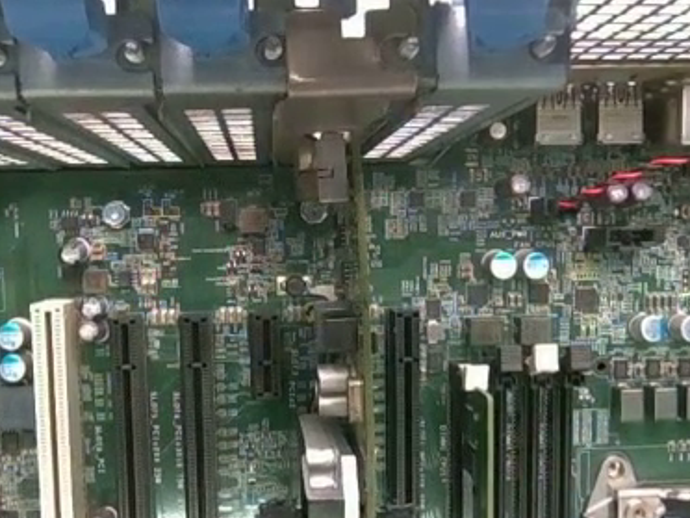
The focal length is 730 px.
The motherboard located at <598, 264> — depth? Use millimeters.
228 millimeters
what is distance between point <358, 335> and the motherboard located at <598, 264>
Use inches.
4.0 inches
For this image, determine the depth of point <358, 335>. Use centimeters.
16.1 centimeters
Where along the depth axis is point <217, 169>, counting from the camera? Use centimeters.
21.6 centimeters
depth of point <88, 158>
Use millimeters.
187 millimeters
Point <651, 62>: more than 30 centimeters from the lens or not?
no
